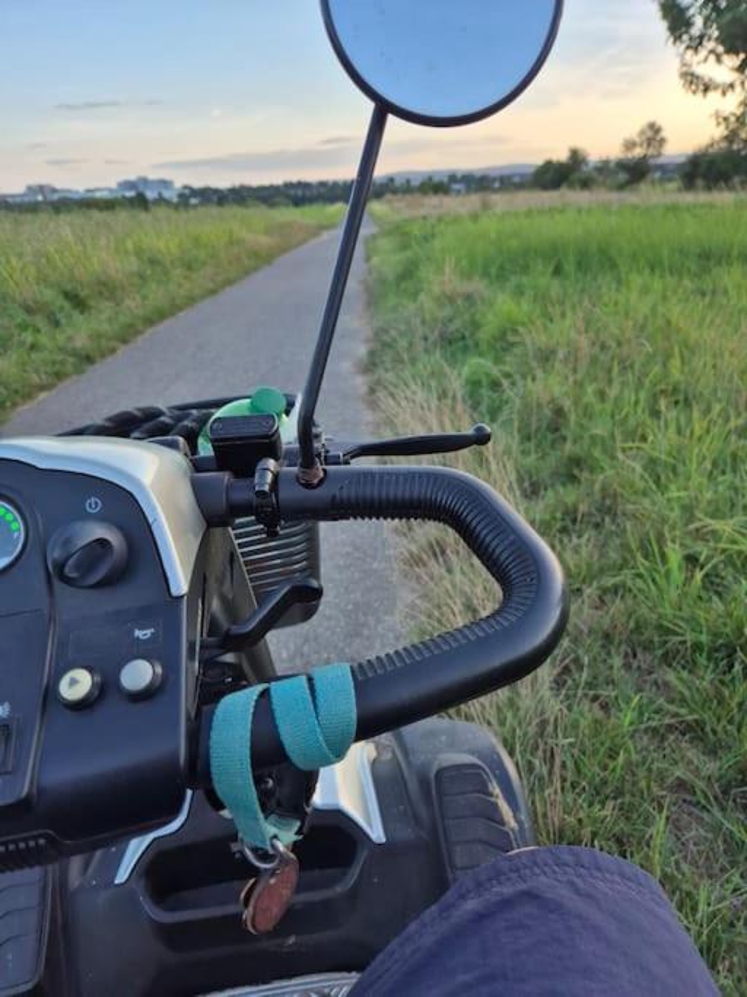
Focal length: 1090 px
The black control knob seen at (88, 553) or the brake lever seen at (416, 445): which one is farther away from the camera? The brake lever.
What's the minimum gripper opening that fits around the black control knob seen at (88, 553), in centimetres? 4.7 centimetres.
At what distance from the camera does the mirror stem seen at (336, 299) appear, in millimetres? 691 millimetres.
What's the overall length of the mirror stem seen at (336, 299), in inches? 9.5 inches.
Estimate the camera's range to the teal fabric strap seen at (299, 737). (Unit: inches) 23.7 inches.
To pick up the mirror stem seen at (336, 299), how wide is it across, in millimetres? 9 millimetres.
